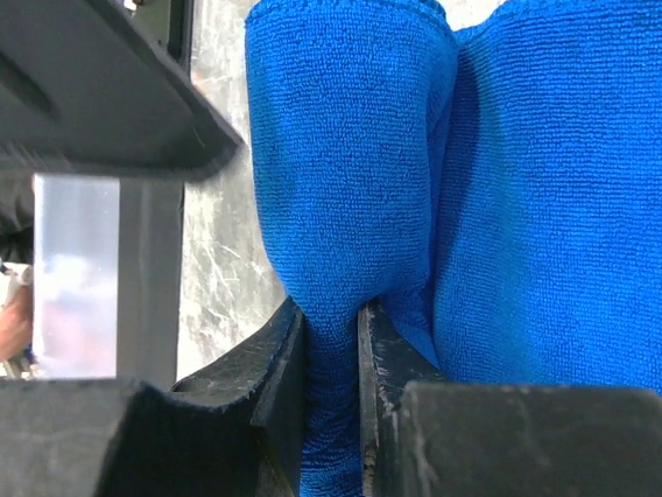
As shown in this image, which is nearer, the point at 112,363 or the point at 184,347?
the point at 184,347

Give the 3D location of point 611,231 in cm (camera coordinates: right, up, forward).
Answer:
(6.8, 0.4, 10.7)

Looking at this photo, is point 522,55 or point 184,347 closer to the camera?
point 522,55

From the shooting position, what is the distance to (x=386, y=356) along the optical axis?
0.090 meters

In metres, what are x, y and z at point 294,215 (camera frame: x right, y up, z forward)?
(-0.009, 0.008, 0.116)

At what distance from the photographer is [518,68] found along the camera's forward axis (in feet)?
0.380

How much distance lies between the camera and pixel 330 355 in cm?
12.2

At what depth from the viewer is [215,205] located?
284mm

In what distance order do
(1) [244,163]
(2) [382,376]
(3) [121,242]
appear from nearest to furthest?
(2) [382,376] → (1) [244,163] → (3) [121,242]

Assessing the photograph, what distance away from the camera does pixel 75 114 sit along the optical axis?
0.089 m

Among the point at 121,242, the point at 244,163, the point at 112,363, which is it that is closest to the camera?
the point at 244,163

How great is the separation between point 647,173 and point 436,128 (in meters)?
0.057

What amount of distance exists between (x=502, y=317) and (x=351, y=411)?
0.050m

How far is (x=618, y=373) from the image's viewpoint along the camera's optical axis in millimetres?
107

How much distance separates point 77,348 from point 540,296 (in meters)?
0.539

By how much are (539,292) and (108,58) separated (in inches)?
4.46

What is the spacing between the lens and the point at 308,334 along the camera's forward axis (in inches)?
4.78

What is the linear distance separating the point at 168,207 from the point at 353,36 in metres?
0.258

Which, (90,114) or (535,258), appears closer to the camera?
(90,114)

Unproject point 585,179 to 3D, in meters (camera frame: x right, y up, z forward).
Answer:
(0.063, 0.017, 0.109)

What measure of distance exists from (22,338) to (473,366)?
84.5cm

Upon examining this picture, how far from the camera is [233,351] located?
9.5 centimetres

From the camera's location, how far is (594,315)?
0.110 meters
